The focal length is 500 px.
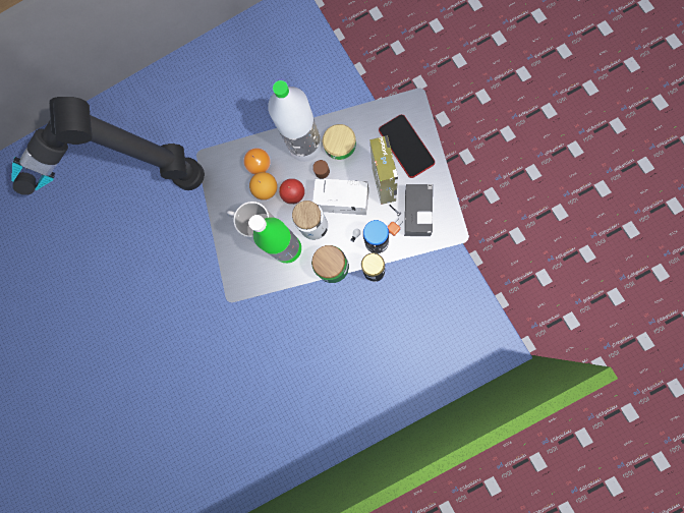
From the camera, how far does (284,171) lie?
1.29 meters

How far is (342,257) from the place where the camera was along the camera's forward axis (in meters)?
1.14

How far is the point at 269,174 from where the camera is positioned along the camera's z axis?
123.8cm

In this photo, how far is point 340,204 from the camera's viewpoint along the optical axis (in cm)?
118.4

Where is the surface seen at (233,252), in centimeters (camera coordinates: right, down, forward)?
(-27.9, -0.9, 126.7)

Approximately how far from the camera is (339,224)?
4.114 feet

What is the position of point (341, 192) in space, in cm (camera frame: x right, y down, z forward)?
(-0.2, -15.2, 118.8)

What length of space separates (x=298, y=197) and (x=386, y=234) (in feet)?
0.84

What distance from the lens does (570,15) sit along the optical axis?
84.54 inches

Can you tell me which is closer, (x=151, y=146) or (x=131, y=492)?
(x=151, y=146)

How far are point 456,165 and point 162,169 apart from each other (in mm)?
1304

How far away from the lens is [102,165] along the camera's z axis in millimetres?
1339

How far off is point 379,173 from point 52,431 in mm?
1038

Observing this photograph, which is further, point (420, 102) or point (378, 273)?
point (420, 102)

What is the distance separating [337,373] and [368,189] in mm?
460

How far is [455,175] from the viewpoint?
208.6 centimetres

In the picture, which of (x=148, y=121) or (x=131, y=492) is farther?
(x=148, y=121)
